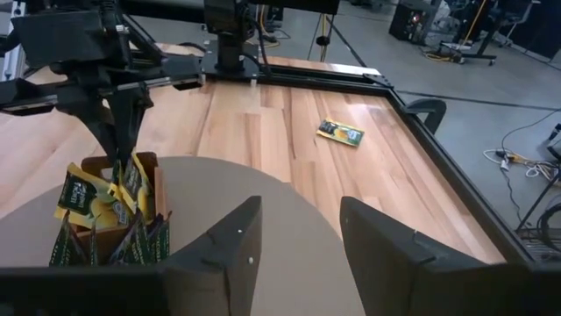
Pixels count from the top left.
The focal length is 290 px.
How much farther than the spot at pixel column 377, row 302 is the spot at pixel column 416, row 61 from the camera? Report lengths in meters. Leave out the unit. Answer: 3.728
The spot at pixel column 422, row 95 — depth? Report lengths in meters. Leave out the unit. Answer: 2.917
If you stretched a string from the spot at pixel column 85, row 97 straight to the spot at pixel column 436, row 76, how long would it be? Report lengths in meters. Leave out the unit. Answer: 3.894
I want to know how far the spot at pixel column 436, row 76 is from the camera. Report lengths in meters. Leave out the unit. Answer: 3.403
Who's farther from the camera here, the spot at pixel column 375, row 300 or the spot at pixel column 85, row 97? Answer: spot at pixel column 85, row 97
